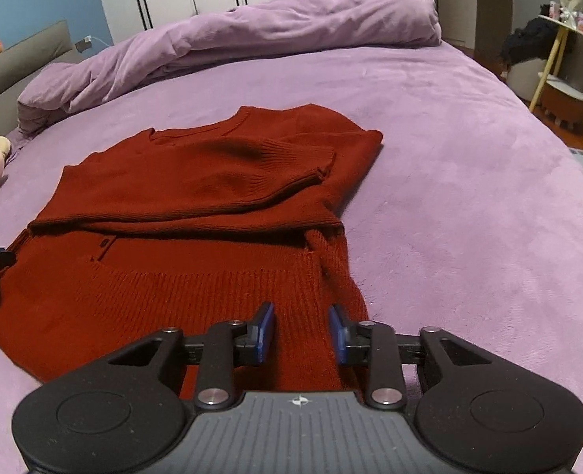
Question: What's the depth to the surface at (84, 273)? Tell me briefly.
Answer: The surface at (84, 273) is at a depth of 19.4 cm.

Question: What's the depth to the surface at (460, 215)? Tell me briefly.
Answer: The surface at (460, 215) is at a depth of 20.3 cm.

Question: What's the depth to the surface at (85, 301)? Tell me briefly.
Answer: The surface at (85, 301) is at a depth of 17.2 cm.

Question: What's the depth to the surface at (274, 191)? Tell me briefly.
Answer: The surface at (274, 191) is at a depth of 23.0 cm.

